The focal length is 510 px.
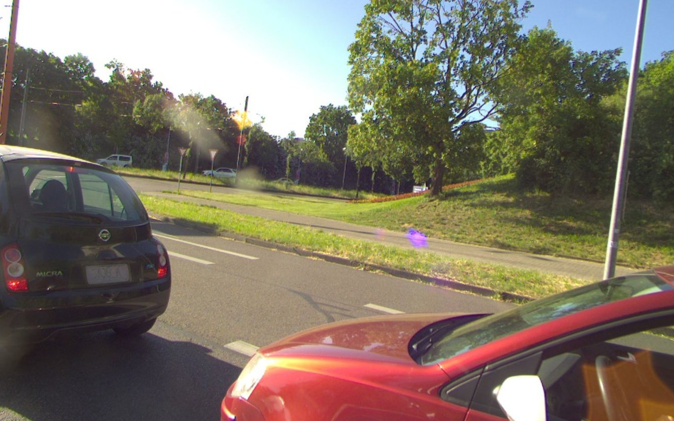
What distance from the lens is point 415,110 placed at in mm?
19506

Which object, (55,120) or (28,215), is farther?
(55,120)

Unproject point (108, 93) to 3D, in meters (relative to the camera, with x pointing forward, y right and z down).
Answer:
(70.92, -32.72, -16.12)

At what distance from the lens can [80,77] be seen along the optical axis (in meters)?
68.9

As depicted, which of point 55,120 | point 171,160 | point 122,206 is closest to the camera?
point 122,206

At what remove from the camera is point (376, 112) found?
2078 centimetres

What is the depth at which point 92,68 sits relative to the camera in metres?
71.5

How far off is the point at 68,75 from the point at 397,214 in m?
62.6

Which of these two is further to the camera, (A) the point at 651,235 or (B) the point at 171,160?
(B) the point at 171,160

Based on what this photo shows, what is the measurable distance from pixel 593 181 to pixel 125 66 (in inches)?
2754

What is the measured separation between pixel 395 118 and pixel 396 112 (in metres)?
0.50

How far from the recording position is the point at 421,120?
22616mm

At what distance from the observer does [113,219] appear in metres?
3.98

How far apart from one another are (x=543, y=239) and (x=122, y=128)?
6742 centimetres

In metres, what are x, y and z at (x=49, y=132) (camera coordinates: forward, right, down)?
(66.26, -38.56, -10.07)

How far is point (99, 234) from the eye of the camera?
12.2 feet

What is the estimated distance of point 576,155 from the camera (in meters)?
20.4

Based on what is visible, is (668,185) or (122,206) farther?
(668,185)

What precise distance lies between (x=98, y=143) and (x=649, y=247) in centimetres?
6907

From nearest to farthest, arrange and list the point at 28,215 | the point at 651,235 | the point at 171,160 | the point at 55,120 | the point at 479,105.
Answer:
the point at 28,215, the point at 651,235, the point at 479,105, the point at 55,120, the point at 171,160

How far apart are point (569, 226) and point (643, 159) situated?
4.15m

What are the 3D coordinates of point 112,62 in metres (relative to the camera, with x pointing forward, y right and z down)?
(72.60, -32.95, -20.89)

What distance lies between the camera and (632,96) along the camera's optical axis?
9.50 m
